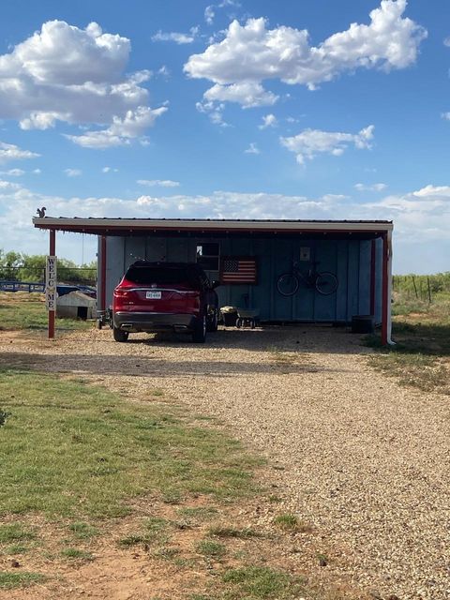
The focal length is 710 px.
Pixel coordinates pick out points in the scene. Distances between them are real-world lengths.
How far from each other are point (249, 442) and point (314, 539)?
7.70 ft

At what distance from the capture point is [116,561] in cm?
365

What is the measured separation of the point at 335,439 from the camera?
6.59m

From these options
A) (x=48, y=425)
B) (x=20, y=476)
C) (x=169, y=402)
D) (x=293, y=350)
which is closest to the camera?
(x=20, y=476)

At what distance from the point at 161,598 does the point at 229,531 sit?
896mm

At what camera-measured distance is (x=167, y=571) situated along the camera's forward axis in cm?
353

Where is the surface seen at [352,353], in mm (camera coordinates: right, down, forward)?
(2509, 1065, 13961)

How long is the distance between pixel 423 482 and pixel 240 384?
4.80m

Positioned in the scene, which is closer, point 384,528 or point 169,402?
point 384,528

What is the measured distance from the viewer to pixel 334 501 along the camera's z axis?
471 centimetres

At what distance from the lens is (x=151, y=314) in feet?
45.5

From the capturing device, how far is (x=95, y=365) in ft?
37.3

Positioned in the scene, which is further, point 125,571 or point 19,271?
point 19,271

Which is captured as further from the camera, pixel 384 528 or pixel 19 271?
pixel 19 271

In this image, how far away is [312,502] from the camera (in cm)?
466

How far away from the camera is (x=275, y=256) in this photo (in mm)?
20219

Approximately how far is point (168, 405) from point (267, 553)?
14.4 feet

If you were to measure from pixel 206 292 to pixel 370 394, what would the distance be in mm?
6766

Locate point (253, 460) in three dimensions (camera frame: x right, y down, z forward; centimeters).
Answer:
(23, 129, 568)

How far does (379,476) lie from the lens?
532 centimetres

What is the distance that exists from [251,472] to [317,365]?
272 inches

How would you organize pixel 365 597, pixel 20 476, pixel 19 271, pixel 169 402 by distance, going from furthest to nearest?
pixel 19 271
pixel 169 402
pixel 20 476
pixel 365 597

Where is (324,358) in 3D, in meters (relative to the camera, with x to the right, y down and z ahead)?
(1.85, 1.09, 13.12)
